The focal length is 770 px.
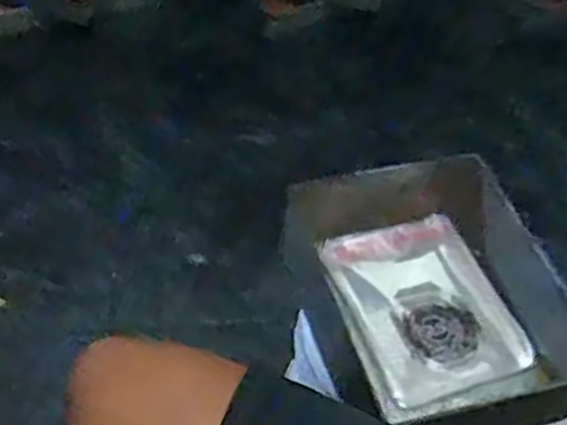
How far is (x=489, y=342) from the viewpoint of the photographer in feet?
2.520

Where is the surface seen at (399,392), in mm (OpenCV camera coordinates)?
(106, 165, 728)

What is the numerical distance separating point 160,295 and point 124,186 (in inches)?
8.03

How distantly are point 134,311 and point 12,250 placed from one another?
0.209m

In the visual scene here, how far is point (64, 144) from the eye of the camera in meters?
1.273

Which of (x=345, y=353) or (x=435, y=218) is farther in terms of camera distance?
(x=435, y=218)

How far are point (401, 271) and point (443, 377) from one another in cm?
12.2

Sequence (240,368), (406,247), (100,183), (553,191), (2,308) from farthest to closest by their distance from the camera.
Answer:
(553,191)
(100,183)
(2,308)
(406,247)
(240,368)

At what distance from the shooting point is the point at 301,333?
77.4 cm

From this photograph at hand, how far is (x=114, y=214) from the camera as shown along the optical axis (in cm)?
126.9

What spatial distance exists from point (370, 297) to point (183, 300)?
0.456 metres

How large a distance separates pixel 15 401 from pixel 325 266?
1.693 ft

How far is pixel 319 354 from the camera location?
2.439 feet

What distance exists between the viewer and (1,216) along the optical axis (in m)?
1.184

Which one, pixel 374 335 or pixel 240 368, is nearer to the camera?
pixel 240 368

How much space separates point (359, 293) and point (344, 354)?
2.97 inches

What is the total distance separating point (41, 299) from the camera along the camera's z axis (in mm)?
1149

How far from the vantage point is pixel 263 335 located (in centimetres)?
117.9

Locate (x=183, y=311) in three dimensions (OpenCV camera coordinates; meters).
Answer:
(-0.153, 0.153, 1.181)

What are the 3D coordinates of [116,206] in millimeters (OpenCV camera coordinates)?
(-277, -11, 1266)

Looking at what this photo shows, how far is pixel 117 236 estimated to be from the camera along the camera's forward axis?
1177 mm

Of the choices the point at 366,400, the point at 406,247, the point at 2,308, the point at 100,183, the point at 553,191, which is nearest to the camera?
the point at 366,400
